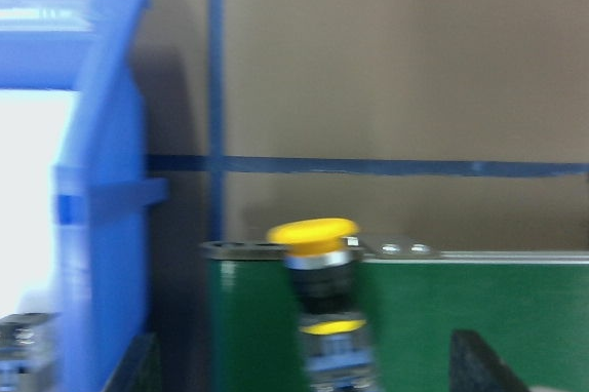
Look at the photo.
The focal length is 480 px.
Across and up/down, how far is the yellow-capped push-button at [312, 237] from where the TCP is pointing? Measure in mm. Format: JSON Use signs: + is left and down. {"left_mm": -11, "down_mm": -18}
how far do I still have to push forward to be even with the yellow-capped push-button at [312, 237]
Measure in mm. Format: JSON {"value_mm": 72}
